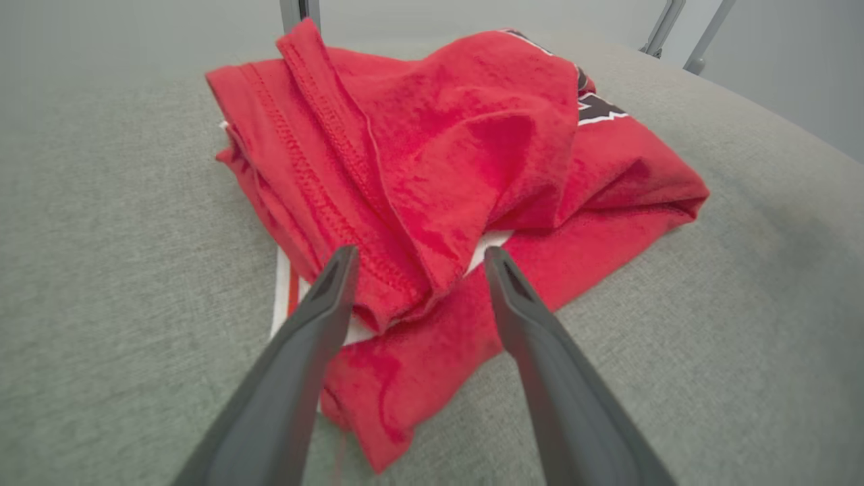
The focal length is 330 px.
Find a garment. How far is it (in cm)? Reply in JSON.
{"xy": [446, 148], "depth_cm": 13.9}
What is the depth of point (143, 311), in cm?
11.4
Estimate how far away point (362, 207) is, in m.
0.122
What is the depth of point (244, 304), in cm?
12.1
